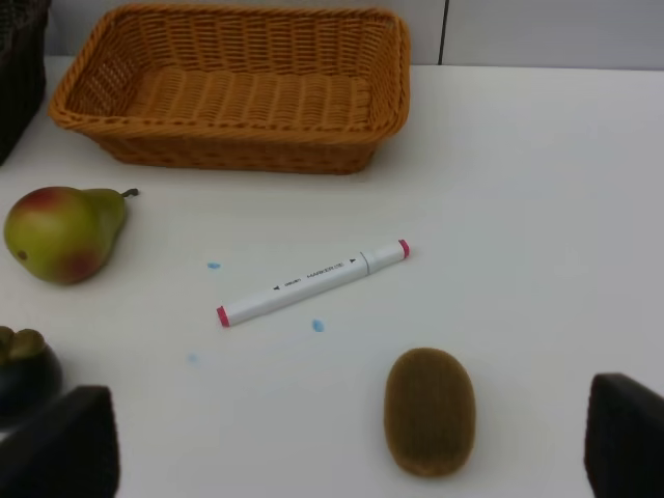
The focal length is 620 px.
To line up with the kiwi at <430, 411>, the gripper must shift right.
